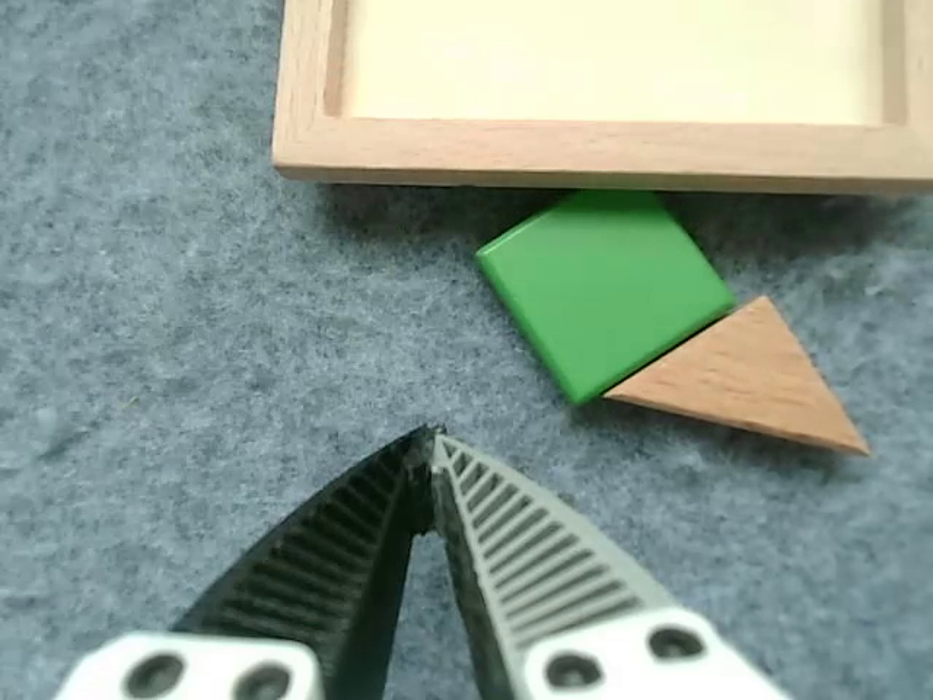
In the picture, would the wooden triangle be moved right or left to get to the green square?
Left.

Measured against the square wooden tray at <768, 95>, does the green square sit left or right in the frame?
Left.

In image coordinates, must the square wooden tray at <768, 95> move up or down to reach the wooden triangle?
Down.

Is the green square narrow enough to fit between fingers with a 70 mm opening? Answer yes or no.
Yes.

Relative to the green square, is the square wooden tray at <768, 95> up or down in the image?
Up.

